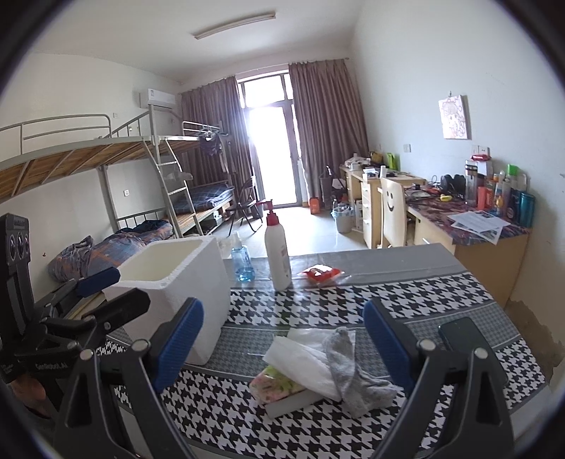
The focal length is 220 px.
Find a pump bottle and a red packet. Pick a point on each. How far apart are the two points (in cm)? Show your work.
Pump bottle: pixel (277, 251), depth ≈ 44.6 cm
Red packet: pixel (321, 274), depth ≈ 47.7 cm
Offset across the image ≈ 11.1 cm
Depth offset = 47.7 - 44.6 = 3.1 cm
Total distance = √(offset across the image² + depth offset²) = √(11.1² + 3.1²) = 11.5 cm
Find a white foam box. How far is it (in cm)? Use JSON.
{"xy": [177, 282], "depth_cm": 26.2}
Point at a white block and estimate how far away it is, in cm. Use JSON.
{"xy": [293, 403], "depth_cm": 22.1}
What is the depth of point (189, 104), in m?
3.40
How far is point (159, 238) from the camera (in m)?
1.77
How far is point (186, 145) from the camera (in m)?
2.84
